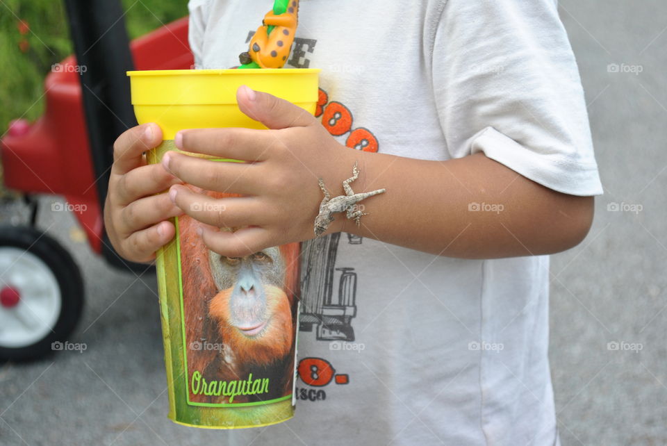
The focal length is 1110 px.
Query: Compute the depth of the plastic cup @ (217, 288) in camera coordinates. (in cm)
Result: The camera is separated from the plastic cup @ (217, 288) by 55.4 cm.
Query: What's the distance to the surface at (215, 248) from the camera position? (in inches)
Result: The depth of the surface at (215, 248) is 21.1 in.
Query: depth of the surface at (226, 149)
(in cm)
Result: From the viewpoint of this photo, the surface at (226, 149) is 51.3 cm away.
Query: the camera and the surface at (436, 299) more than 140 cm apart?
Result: Nope
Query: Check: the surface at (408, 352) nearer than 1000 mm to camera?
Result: Yep
